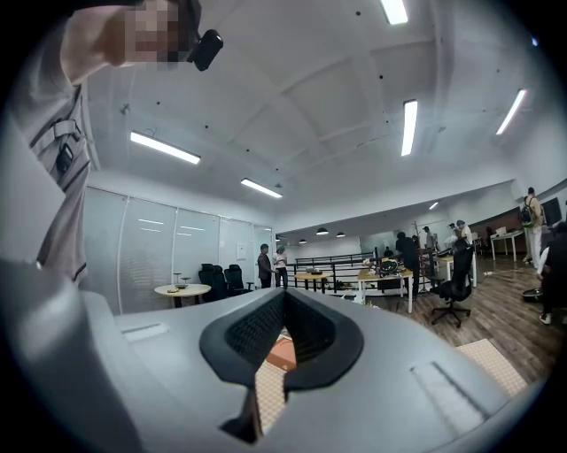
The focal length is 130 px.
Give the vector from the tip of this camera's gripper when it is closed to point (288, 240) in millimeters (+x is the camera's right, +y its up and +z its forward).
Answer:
(159, -908, 7552)

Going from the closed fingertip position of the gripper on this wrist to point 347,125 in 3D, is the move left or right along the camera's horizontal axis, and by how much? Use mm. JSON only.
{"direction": "right", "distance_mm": 1343}

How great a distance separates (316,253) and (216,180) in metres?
6.69

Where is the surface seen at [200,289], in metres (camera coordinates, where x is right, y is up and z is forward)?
(-1.515, -1.182, 2.008)

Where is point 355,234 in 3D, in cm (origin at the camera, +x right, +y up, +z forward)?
(446.8, -72.5, 797.0)

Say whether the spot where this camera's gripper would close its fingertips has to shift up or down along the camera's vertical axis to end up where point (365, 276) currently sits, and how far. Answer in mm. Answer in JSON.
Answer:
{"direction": "down", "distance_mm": 981}

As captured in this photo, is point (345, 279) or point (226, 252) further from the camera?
point (345, 279)

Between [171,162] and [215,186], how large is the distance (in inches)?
52.99

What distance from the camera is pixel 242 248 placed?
384.3 centimetres

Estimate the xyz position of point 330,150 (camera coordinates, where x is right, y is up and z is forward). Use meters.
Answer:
(1.179, 1.905, 3.151)

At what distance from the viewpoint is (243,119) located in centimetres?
219.5

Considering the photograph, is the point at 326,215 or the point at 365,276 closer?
the point at 365,276

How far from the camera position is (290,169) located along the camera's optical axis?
387.0 cm

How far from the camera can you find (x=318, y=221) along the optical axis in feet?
13.31

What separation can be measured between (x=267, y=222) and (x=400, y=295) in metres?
4.63

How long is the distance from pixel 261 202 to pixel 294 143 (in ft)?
8.23

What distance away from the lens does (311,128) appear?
99.63 inches

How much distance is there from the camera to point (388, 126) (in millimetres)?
2140

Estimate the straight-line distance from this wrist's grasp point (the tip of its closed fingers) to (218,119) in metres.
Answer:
3.16

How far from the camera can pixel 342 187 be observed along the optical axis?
12.522 ft

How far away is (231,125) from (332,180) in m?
3.21

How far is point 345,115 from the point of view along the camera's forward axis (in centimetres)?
213.1

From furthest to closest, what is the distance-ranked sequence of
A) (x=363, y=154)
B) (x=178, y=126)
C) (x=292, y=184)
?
(x=292, y=184) → (x=363, y=154) → (x=178, y=126)

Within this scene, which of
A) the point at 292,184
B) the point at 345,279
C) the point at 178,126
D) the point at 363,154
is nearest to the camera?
the point at 178,126

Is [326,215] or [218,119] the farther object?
[326,215]

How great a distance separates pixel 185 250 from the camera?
2.57 meters

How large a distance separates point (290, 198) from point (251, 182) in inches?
90.87
